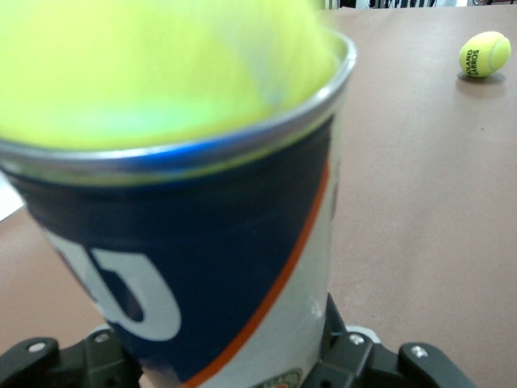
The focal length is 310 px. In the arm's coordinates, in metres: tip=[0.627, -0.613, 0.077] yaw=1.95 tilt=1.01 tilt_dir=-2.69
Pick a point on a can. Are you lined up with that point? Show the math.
Can: pixel (227, 242)
Where the gripper would land, going straight down: (241, 315)
Offset right in the image ≈ 0.015 m, ignoring height (the point only appears left of the landing spot because of the viewpoint)
Offset up in the image ≈ -0.044 m, ignoring height (the point only appears above the landing spot because of the viewpoint)
Image right, in the arm's axes = (cos(yaw), sin(yaw)) = (cos(1.95), sin(1.95)) = (-0.370, 0.929)
Image up, in the arm's axes = (-sin(yaw), cos(yaw)) = (-0.929, -0.370)
Move = offset right × image right + offset up × image up = 0.015 × (-0.370, 0.929) + (-0.044) × (-0.929, -0.370) = (0.035, 0.030) m
Goal = tip + move = (0.627, -0.613) + (0.035, 0.030) = (0.662, -0.583) m
Length of the move = √(0.035² + 0.030²) = 0.046 m
Lined up (within 0.02 m)? 0.046 ≥ 0.02, so no
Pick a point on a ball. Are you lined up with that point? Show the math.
Ball: pixel (161, 65)
Where the gripper would land, going straight down: (241, 315)
Offset right in the image ≈ 0.001 m
Offset up in the image ≈ -0.010 m, ignoring height (the point only appears above the landing spot because of the viewpoint)
Image right, in the arm's axes = (cos(yaw), sin(yaw)) = (cos(1.95), sin(1.95)) = (-0.370, 0.929)
Image up, in the arm's axes = (-sin(yaw), cos(yaw)) = (-0.929, -0.370)
Move = offset right × image right + offset up × image up = 0.001 × (-0.370, 0.929) + (-0.010) × (-0.929, -0.370) = (0.009, 0.005) m
Goal = tip + move = (0.627, -0.613) + (0.009, 0.005) = (0.636, -0.608) m
Length of the move = √(0.009² + 0.005²) = 0.010 m
Lined up (within 0.02 m)? 0.010 < 0.02, so yes
